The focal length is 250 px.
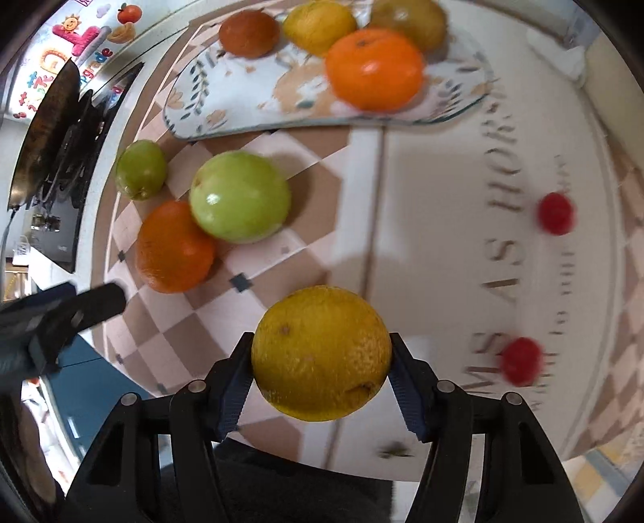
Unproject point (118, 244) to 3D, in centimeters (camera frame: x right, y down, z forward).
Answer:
(-22.8, -3.3, 21.1)

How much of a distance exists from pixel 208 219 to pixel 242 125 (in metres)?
0.086

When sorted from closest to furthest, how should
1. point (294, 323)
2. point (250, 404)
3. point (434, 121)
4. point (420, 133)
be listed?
point (294, 323), point (434, 121), point (420, 133), point (250, 404)

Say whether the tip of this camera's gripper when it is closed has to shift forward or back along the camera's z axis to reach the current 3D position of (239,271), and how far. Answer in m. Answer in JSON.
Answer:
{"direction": "forward", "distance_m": 0.040}

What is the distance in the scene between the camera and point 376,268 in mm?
147

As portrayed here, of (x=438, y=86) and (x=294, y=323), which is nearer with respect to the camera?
(x=294, y=323)

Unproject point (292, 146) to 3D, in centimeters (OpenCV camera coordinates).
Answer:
(-2.0, -9.1, 16.2)

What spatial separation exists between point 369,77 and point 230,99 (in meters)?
0.134

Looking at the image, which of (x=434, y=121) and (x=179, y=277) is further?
(x=179, y=277)

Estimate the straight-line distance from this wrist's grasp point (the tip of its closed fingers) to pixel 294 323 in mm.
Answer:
48

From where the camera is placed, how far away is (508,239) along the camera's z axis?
12.6cm

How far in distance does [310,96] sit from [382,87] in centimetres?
6.9

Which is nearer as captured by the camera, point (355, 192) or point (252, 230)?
point (252, 230)

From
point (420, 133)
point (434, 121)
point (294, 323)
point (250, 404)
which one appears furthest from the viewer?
point (250, 404)

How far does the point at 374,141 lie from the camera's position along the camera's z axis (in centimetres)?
14.9

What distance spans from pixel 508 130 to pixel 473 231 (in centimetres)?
9.5

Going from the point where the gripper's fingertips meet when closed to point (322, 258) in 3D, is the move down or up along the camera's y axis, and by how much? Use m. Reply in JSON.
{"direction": "up", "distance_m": 0.045}

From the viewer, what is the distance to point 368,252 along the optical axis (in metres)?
0.149

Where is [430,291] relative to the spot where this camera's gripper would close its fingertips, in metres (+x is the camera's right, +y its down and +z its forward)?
(0.065, -0.026, 0.010)

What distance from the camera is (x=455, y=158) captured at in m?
0.135

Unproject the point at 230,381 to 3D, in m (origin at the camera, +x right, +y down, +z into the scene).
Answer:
(-0.031, 0.037, 0.076)

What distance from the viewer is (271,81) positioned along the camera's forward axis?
161 millimetres

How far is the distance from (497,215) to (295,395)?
0.156 metres

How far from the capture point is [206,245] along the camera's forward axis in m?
0.149

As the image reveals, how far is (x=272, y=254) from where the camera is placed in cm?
16.3

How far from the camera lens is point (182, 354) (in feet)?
0.597

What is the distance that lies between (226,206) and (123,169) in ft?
0.467
